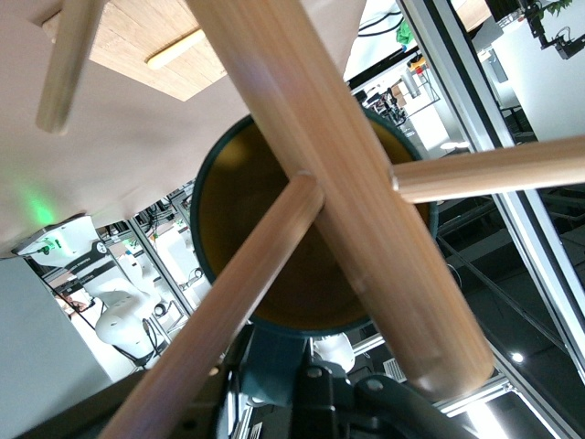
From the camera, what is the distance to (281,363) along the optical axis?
12.0 cm

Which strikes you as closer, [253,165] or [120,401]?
[120,401]

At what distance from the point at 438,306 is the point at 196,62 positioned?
0.520 meters

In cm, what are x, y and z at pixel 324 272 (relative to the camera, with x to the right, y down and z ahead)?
(1.0, 1.7, 12.5)

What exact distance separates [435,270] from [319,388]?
50 mm

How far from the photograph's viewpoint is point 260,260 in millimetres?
77

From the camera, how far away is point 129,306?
3.607 feet

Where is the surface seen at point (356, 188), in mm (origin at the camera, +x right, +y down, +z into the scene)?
(15, -9, 89)

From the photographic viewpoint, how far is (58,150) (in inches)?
21.74

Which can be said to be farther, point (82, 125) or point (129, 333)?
point (129, 333)

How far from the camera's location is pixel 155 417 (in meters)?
0.068

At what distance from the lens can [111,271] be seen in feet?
3.618

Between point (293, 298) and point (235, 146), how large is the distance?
56 millimetres

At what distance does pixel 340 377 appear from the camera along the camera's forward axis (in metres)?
0.123

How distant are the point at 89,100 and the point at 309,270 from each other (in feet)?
1.544

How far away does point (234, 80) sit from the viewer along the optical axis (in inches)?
3.70

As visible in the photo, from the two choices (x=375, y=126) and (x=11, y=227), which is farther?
(x=11, y=227)

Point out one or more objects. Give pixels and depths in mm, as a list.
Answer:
- post (347, 202): 89 mm
